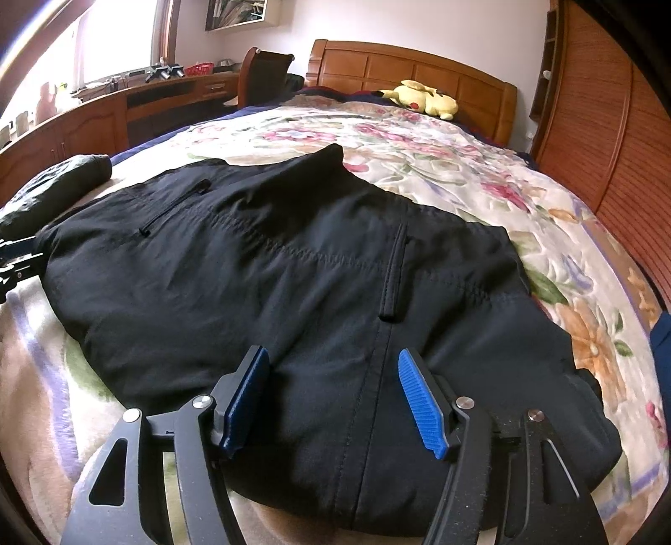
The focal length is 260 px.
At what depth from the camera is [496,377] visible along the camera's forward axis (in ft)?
0.401

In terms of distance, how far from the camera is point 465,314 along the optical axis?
0.506ft

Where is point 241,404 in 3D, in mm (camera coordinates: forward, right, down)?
(75, -29, 39)

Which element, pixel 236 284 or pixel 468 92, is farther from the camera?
pixel 468 92

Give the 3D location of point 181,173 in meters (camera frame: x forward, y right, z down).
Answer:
(0.236, -0.164, -0.120)

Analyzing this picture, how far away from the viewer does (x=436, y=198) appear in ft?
1.196

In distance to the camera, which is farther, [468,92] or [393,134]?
[468,92]

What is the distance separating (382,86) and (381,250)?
1657 mm

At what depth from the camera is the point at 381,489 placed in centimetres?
8.0

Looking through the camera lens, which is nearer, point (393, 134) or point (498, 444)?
point (498, 444)

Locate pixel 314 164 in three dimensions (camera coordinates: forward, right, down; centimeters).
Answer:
(23.5, -1.7, -11.4)

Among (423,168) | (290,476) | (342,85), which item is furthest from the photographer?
(342,85)

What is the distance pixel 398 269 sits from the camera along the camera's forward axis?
16.8 cm

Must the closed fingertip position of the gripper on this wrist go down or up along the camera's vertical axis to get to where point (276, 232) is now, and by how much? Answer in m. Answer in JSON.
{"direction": "up", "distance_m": 0.073}

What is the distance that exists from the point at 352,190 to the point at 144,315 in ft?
0.681

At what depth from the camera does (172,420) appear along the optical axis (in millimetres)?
63

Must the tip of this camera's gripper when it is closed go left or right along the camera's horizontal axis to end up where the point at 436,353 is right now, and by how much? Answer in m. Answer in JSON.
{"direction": "right", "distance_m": 0.057}

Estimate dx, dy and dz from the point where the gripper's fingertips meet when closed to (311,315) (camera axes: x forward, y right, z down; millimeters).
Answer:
(10, -12, -20)

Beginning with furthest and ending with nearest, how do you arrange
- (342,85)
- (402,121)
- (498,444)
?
(342,85) > (402,121) > (498,444)

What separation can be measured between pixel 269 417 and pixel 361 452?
0.041m

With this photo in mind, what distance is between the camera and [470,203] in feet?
1.247

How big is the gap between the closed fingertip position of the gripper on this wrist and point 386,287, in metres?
0.054

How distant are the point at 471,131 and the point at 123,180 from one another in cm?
173.1

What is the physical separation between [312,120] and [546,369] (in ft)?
3.021

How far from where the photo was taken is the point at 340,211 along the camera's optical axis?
21.2 cm

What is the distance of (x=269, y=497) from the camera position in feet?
0.263

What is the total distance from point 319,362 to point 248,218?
11.3 centimetres
